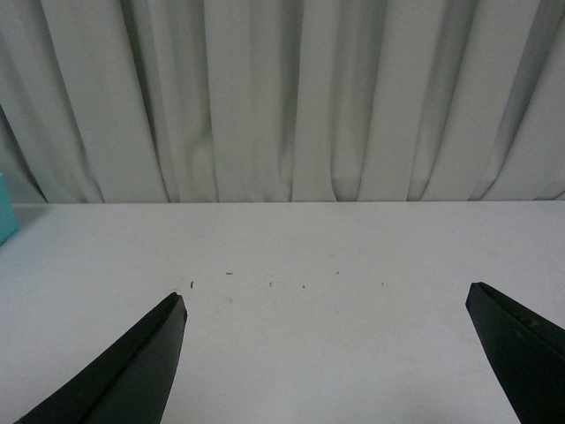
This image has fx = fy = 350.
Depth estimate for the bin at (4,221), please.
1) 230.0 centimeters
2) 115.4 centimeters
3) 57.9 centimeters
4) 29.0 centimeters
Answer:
3
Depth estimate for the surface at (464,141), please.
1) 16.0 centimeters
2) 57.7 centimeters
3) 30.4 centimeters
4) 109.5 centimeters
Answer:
2
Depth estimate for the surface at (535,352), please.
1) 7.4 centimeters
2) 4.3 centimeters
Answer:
1
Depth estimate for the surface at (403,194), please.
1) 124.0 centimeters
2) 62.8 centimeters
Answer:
2
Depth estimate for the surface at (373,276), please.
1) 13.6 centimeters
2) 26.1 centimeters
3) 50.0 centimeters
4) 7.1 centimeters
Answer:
3
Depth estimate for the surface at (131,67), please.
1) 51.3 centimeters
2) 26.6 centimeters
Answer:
1
